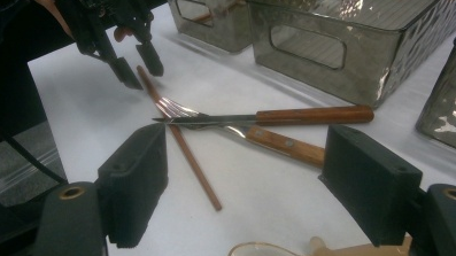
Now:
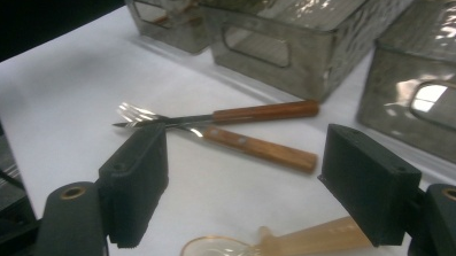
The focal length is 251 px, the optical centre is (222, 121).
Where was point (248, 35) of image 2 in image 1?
[291, 36]
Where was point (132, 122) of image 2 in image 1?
[170, 118]
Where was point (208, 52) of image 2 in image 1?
[249, 51]
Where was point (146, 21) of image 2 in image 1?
[187, 18]
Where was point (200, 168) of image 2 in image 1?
[242, 169]
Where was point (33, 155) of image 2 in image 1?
[74, 144]
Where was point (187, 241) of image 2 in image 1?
[230, 245]
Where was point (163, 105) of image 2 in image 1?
[202, 102]
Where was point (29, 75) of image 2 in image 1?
[71, 67]
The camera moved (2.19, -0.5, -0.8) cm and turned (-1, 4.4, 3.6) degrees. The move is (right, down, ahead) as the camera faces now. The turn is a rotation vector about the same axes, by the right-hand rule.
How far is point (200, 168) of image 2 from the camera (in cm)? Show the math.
In image 1: (242, 169)
Lens distortion: small
Without the rotation = (242, 169) rotated by (1, -4.4, -3.6) degrees = (225, 164)
Disparity in x = 225 − 200 = 25 px
Pixels from centre = 225 − 222 = 3 px
Depth = (focal length × move right − pixels from centre × move ahead) ÷ disparity = (251 × 2.19 − 3 × (-0.8)) ÷ 25 = (549.69 − (-2.4)) ÷ 25 = 552.09 ÷ 25 = 22.1 cm
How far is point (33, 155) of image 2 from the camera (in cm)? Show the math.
In image 1: (74, 144)
Lens distortion: small
Without the rotation = (74, 144) rotated by (1, -4.4, -3.6) degrees = (49, 151)
Disparity in x = 49 − 33 = 16 px
Pixels from centre = 49 − 222 = -173 px
Depth = (focal length × move right − pixels from centre × move ahead) ÷ disparity = (251 × 2.19 − (-173) × (-0.8)) ÷ 16 = (549.69 − 138.4) ÷ 16 = 411.29 ÷ 16 = 25.7 cm
